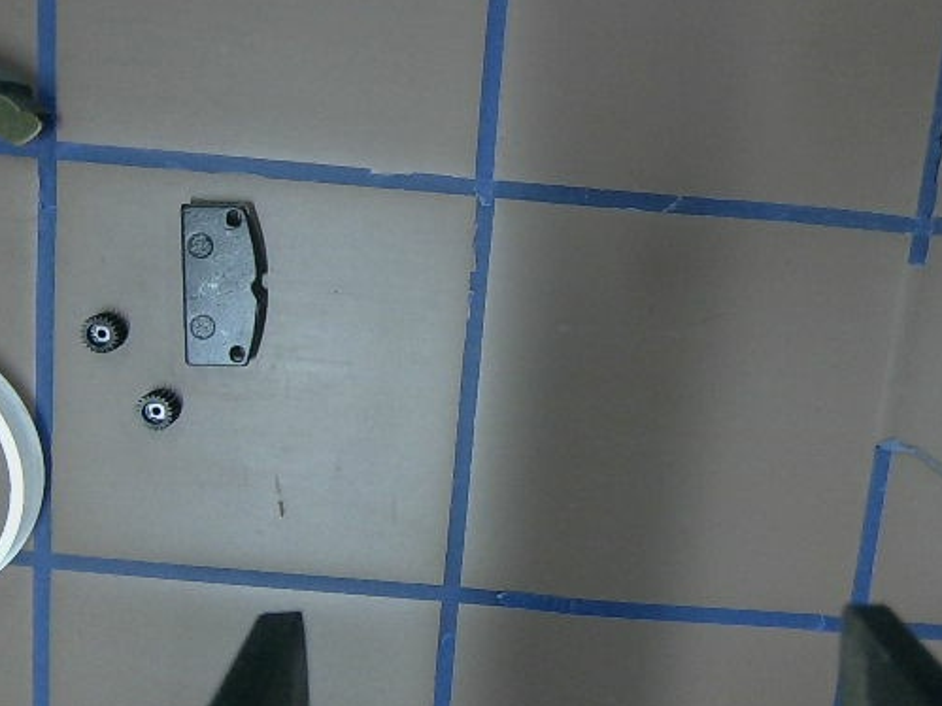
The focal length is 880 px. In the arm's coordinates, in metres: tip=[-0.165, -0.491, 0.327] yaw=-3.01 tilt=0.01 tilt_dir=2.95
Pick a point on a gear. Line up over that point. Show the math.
Gear: pixel (106, 331)
Spot straight below the gripper: (522, 344)
Offset right in the picture ≈ -0.231 m
Offset up in the picture ≈ 0.014 m
Picture right, in the arm's axes = (cos(yaw), sin(yaw)) = (cos(-3.01), sin(-3.01)) = (-0.991, -0.131)
Picture up, in the arm's axes = (-sin(yaw), cos(yaw)) = (0.131, -0.991)
Move = offset right × picture right + offset up × picture up = -0.231 × (-0.991, -0.131) + 0.014 × (0.131, -0.991) = (0.231, 0.016) m
Goal = tip + move = (-0.165, -0.491) + (0.231, 0.016) = (0.066, -0.475) m
Length of the move = √(0.231² + 0.016²) = 0.232 m
Lined up before the move (within 0.02 m)? 0.232 ≥ 0.02, so no
